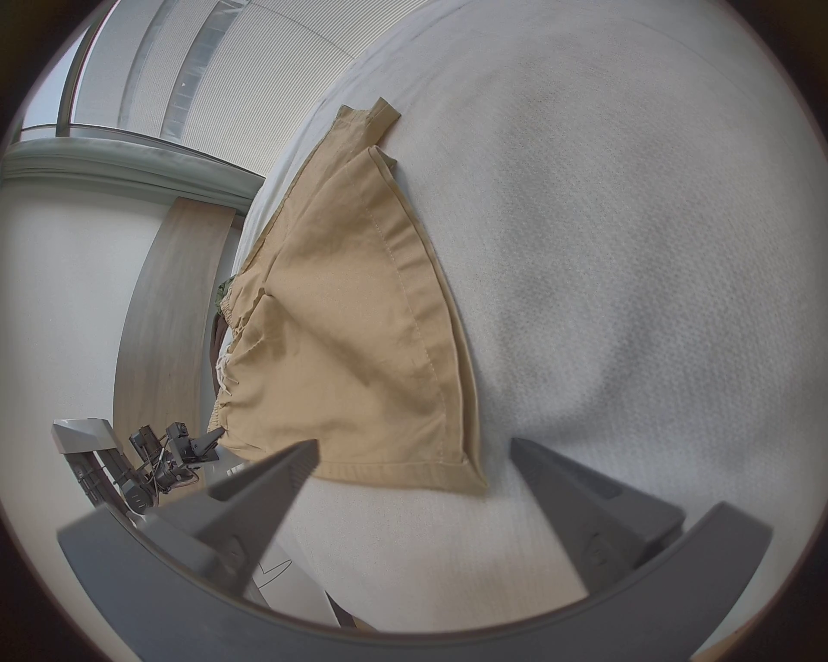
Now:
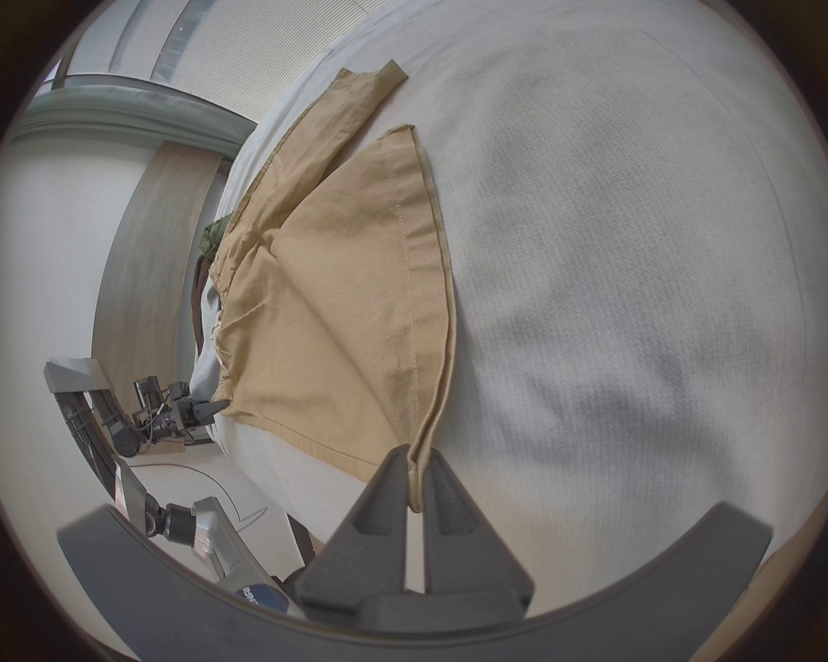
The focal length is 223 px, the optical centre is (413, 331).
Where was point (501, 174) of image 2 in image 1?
[527, 223]
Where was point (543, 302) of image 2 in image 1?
[602, 401]
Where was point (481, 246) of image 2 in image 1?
[514, 326]
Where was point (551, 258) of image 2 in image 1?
[609, 339]
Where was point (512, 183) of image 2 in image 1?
[545, 234]
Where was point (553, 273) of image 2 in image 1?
[613, 360]
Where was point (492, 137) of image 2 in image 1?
[507, 174]
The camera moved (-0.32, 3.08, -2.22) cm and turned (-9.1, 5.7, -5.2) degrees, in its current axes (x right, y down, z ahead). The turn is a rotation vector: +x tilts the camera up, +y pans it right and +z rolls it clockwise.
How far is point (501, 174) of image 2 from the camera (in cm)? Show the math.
In image 1: (527, 223)
Lens distortion: too large to triangulate
Estimated depth ≈ 9.9 cm
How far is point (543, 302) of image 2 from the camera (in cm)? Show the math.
In image 1: (602, 401)
Lens distortion: too large to triangulate
Estimated depth ≈ 8.9 cm
